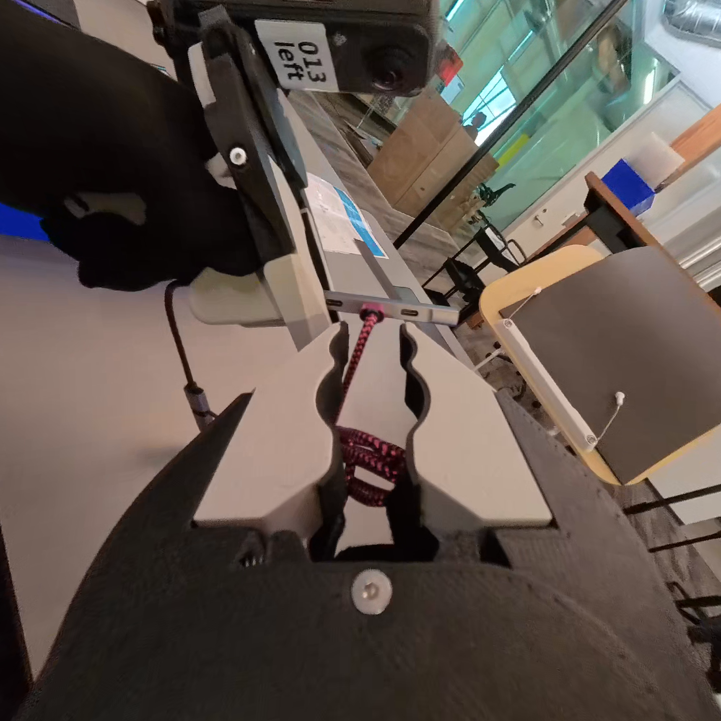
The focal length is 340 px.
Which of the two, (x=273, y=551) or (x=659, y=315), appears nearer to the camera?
(x=273, y=551)

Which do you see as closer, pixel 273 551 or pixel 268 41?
pixel 273 551

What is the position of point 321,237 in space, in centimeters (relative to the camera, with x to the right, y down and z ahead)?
(-7.2, -23.8, 65.7)

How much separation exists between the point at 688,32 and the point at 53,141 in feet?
15.47

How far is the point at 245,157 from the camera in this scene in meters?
0.12

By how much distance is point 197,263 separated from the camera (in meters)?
0.15

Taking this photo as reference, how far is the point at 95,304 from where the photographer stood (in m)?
0.32

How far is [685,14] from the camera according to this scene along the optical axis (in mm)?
2434

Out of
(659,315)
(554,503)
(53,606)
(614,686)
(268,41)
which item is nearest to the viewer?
(614,686)

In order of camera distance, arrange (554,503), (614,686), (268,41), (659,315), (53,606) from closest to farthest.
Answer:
(614,686) < (554,503) < (268,41) < (53,606) < (659,315)

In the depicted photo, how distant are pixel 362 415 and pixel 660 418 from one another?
1.360 feet

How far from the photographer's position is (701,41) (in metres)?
2.70

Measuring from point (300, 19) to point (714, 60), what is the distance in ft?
15.07

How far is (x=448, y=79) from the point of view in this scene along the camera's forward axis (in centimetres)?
488.0

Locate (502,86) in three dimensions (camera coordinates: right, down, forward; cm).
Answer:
(191.6, -365.5, 438.9)

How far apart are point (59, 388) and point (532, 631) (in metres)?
0.33

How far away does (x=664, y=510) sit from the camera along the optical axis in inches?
143.97

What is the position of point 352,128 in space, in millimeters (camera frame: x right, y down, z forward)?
(-73, -2687, 3900)

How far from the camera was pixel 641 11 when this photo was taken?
8.880 feet

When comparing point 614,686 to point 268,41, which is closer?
point 614,686

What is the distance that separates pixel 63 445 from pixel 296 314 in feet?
0.73

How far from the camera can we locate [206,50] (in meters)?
0.13

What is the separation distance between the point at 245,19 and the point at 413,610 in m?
0.21
